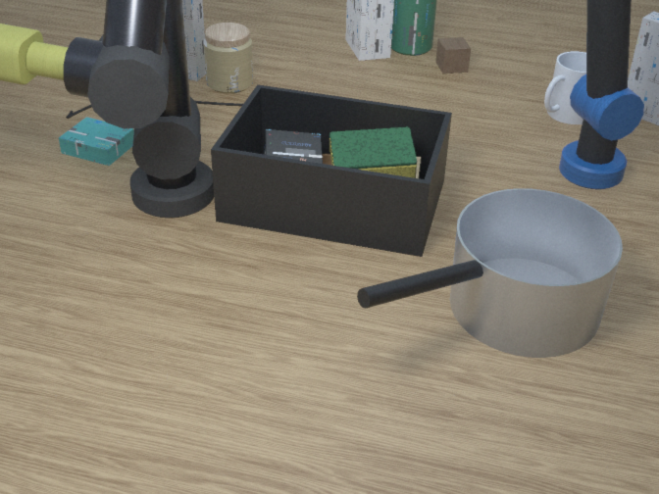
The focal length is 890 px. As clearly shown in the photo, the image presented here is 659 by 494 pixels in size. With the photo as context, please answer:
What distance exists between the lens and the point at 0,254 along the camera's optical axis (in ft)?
3.981

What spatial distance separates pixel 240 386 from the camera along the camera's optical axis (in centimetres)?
102.6

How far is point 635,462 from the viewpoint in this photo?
0.946 metres

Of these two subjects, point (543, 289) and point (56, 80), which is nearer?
point (543, 289)

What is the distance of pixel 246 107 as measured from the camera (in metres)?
1.307

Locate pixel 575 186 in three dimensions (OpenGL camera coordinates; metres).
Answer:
(0.382, 0.094, -1.375)

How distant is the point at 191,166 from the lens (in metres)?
1.248

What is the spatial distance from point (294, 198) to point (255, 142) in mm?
193

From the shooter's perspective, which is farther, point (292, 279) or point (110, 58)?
point (292, 279)

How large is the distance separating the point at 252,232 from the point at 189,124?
0.566 ft

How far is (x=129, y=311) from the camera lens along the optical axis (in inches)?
44.34

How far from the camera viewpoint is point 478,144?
57.93 inches

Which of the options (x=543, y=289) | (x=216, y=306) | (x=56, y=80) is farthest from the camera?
(x=56, y=80)

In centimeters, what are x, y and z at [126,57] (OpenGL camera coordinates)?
(-23.5, 22.0, -104.0)

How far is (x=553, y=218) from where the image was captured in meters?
1.170

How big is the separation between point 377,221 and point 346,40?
68.6cm

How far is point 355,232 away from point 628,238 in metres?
0.395
